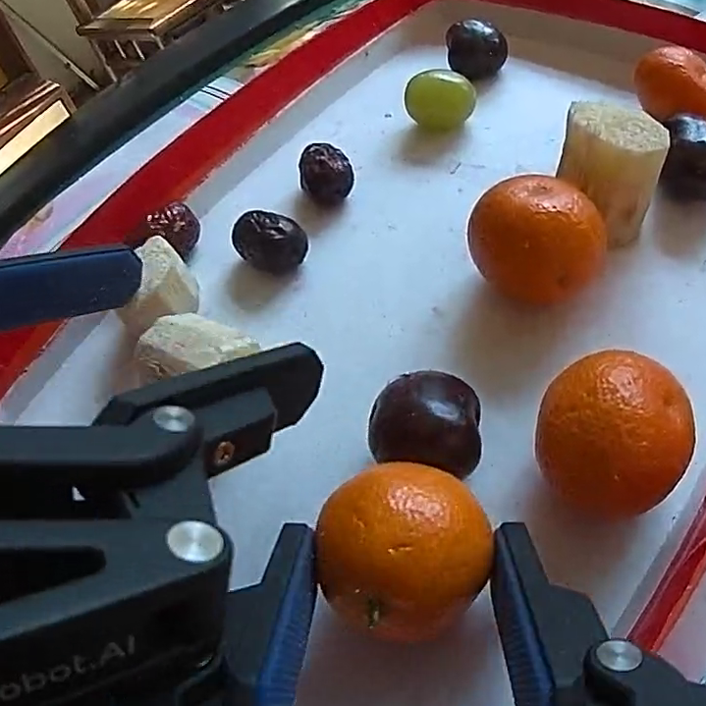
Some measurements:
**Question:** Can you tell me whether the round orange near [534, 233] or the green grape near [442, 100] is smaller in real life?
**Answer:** The green grape

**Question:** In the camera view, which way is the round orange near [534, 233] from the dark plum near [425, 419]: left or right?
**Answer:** Right

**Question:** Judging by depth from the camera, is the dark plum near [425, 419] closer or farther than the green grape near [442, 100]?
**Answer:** Closer

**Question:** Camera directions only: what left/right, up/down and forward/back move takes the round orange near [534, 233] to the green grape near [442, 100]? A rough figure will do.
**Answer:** Left by 18 mm; up by 64 mm; forward by 55 mm

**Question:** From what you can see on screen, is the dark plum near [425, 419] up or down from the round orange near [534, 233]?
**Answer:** Down

